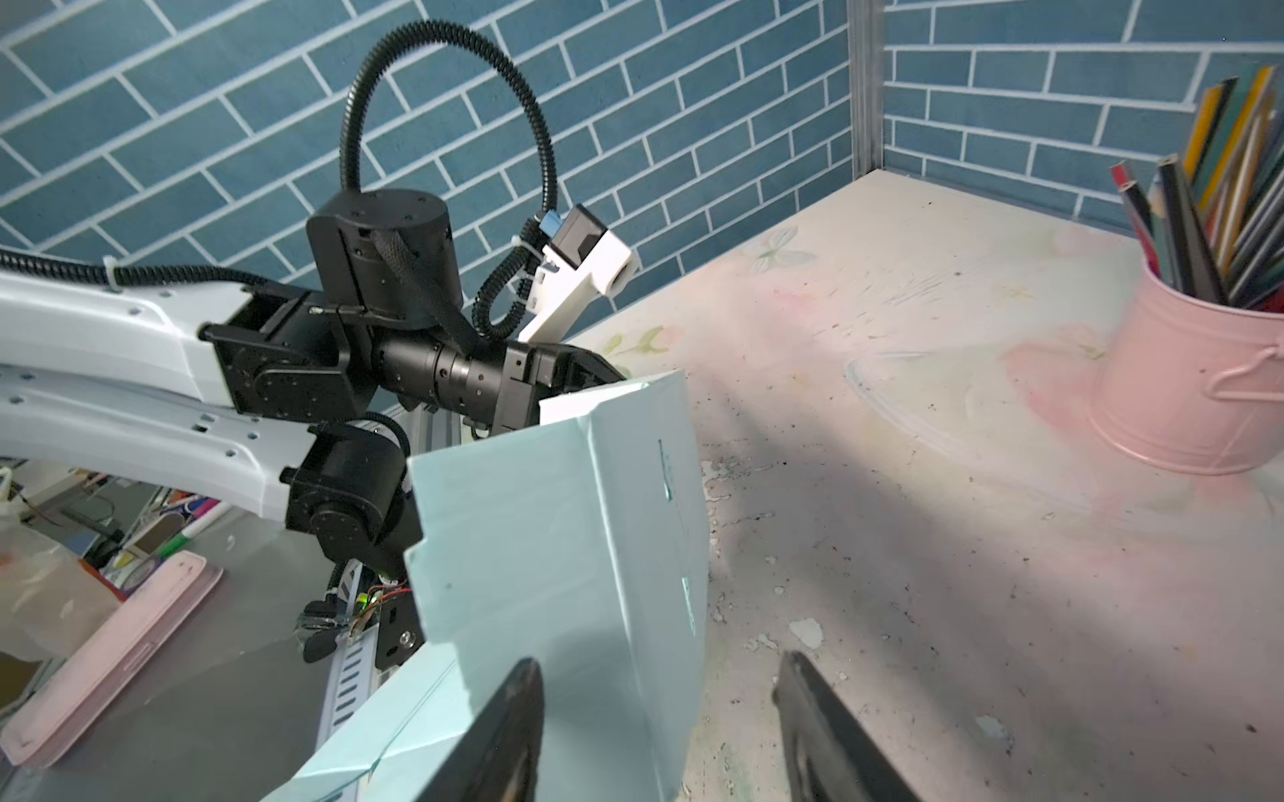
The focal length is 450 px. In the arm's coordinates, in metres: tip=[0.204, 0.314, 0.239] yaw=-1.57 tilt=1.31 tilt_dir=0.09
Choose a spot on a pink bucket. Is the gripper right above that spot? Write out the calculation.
Pink bucket: at (1188, 396)
Going straight down, the gripper lands: below the image
Offset right in the image ≈ 0.280 m
Offset up in the image ≈ 0.167 m
Image right, in the arm's axes = (cos(yaw), sin(yaw)) = (cos(-1.57), sin(-1.57)) = (0.001, -1.000)
Image up, in the arm's axes = (-sin(yaw), cos(yaw)) = (1.000, 0.001)
Move = offset right × image right + offset up × image up = 0.280 × (0.001, -1.000) + 0.167 × (1.000, 0.001) = (0.167, -0.280) m
Goal = tip + move = (0.204, 0.314) + (0.167, -0.280) = (0.371, 0.034) m
Distance to move = √(0.167² + (-0.280)²) = 0.326 m
Lined up (within 0.02 m)? 0.326 ≥ 0.02, so no
